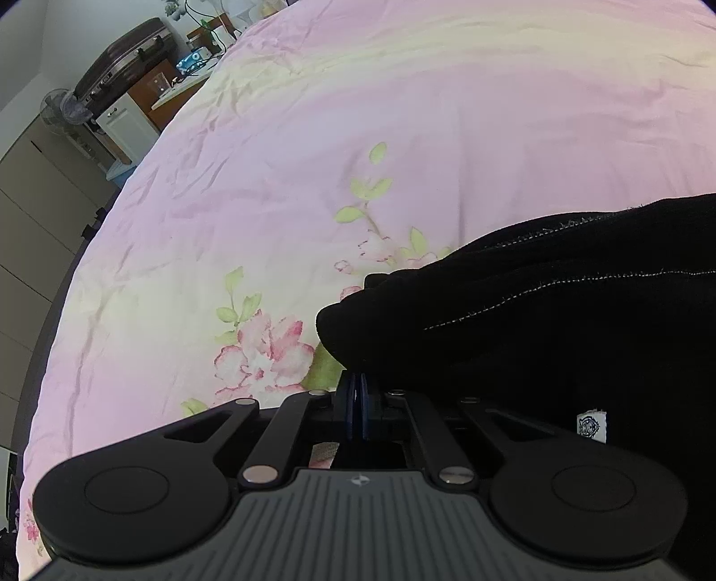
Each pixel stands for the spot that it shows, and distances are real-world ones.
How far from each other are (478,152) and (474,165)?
1.5cm

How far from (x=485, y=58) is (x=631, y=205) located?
0.254 metres

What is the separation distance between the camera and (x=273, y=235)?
9.78 inches

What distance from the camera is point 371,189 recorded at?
236 millimetres

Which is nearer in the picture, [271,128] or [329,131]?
[329,131]

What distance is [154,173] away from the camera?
15.17 inches

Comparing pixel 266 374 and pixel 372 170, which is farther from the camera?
pixel 372 170

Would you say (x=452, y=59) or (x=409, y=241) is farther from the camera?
(x=452, y=59)

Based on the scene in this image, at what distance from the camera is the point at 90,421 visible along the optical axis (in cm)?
21.9

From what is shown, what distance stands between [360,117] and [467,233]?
0.183 m

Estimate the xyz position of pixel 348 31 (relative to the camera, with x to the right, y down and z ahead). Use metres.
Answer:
(-0.018, -0.464, 0.444)

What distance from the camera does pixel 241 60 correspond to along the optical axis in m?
0.508

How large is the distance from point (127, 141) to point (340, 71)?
153.1 centimetres

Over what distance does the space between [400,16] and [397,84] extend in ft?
0.829

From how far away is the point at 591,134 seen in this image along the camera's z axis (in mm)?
197

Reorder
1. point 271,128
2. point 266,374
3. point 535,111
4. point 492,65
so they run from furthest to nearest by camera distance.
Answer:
point 271,128 → point 492,65 → point 535,111 → point 266,374

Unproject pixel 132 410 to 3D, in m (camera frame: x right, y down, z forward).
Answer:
(-0.183, 0.092, 0.210)

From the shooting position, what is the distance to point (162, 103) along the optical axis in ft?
3.395

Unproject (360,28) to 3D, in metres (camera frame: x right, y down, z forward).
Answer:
(0.004, -0.463, 0.434)

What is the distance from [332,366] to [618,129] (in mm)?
300

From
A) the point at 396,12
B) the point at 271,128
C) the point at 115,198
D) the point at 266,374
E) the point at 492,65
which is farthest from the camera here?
the point at 115,198

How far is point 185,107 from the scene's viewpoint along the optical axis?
1.548 ft

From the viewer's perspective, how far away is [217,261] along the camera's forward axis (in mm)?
256
